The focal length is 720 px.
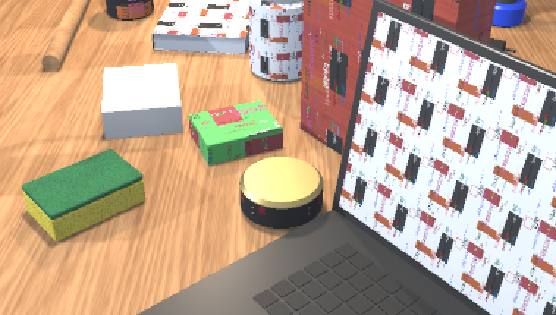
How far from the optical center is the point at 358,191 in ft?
2.274

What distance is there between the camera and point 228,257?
2.260 ft

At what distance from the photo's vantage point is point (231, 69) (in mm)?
1000

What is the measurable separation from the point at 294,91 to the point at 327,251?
32.5 cm

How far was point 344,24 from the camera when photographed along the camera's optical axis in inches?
29.16

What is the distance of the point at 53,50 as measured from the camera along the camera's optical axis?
988 mm

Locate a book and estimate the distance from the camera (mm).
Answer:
(206, 21), 1069 mm

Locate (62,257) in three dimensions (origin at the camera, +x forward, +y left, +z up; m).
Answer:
(0.689, 0.200, -0.092)

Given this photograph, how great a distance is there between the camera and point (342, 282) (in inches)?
25.36

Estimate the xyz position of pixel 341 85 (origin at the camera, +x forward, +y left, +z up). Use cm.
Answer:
(78.1, -6.9, 7.9)

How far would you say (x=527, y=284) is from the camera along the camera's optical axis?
1.858 ft

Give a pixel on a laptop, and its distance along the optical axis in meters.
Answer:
[486,279], 0.597 meters

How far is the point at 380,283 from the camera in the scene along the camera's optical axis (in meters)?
0.641
